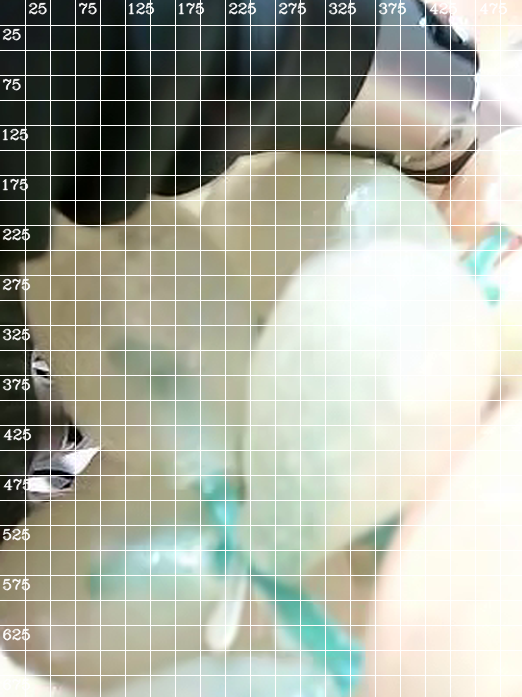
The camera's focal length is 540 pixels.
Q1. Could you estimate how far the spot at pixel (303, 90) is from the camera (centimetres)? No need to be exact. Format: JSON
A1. {"result_cm": 7}

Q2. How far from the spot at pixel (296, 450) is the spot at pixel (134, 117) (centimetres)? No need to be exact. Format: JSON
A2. {"result_cm": 5}

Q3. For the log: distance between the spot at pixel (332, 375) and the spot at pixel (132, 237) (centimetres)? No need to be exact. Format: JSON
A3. {"result_cm": 4}

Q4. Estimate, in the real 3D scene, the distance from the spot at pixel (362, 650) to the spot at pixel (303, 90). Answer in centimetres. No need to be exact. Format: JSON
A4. {"result_cm": 9}

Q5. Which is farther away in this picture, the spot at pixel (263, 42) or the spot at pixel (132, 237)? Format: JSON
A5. {"result": "spot at pixel (132, 237)"}

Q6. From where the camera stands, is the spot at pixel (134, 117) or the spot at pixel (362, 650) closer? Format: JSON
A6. {"result": "spot at pixel (134, 117)"}

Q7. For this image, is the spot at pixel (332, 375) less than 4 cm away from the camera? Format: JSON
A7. {"result": false}

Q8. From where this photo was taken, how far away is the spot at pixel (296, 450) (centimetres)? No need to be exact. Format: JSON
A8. {"result_cm": 9}

